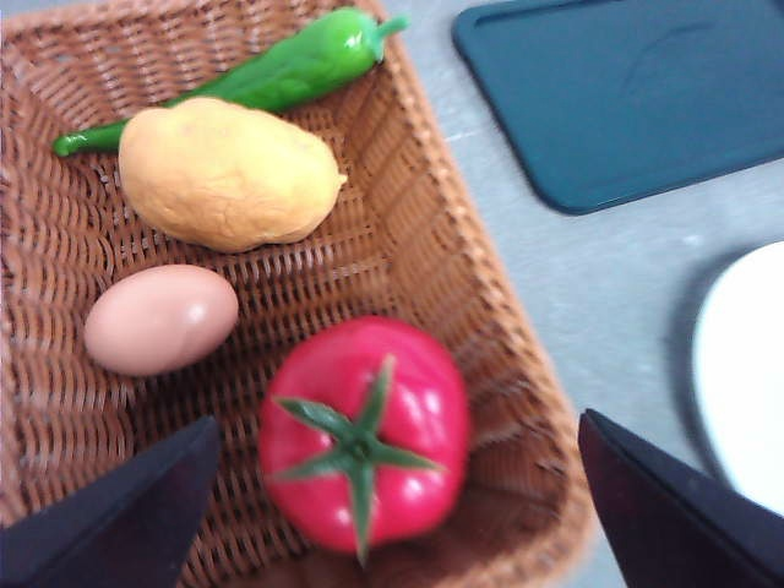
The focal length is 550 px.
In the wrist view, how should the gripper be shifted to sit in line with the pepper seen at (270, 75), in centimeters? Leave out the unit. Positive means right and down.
(-6.5, -7.6)

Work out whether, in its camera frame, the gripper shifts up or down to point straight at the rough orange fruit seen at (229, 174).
up

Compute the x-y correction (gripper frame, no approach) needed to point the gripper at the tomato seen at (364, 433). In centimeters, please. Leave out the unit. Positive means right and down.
(-1.3, 3.4)

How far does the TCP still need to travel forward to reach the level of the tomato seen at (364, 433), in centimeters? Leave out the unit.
4.8

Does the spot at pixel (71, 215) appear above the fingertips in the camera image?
yes

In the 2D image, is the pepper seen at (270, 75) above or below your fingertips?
above

